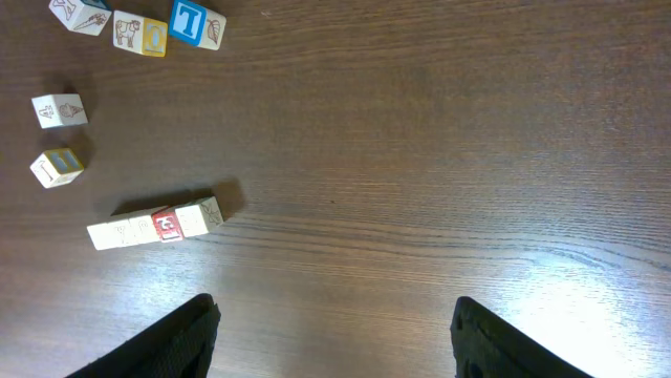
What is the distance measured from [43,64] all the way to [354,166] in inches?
13.94

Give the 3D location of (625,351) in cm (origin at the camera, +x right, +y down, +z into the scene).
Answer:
(25.2, 14.0, 29.1)

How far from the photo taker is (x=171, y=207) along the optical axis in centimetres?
36.7

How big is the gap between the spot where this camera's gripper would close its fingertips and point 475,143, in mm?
228

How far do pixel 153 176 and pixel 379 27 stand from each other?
0.275 metres

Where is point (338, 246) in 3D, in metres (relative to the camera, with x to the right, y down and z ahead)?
(0.006, 0.057, 0.333)

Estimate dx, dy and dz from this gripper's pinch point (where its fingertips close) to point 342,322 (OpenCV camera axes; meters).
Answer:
(0.011, 0.106, 0.261)

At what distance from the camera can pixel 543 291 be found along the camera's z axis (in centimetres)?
29.5

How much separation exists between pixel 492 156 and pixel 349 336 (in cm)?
22.9

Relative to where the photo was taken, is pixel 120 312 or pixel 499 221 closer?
pixel 499 221

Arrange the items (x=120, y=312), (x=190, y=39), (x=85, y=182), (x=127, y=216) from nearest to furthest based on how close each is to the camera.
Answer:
(x=190, y=39), (x=127, y=216), (x=85, y=182), (x=120, y=312)

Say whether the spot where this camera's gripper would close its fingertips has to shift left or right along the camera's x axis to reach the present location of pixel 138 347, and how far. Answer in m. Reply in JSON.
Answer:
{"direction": "left", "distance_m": 0.036}

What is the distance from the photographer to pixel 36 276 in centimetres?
46.1

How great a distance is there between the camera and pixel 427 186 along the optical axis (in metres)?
0.296

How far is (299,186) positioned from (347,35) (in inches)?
5.50

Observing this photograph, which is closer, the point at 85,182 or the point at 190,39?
the point at 190,39

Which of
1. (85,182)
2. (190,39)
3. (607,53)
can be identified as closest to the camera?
(607,53)

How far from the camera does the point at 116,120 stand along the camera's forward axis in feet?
1.174

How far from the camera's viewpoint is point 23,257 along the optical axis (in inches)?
17.99

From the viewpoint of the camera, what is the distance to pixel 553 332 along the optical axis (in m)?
0.302

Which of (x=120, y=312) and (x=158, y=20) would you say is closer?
(x=158, y=20)

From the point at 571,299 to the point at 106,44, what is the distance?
0.496m

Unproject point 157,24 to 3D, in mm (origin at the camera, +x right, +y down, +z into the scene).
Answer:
(-156, -146, 301)

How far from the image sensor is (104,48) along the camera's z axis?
1.111 feet

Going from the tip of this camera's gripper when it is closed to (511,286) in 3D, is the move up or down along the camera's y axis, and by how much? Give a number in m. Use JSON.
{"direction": "down", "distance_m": 0.052}

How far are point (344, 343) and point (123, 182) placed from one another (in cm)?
30.2

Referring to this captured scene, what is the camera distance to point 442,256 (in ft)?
1.015
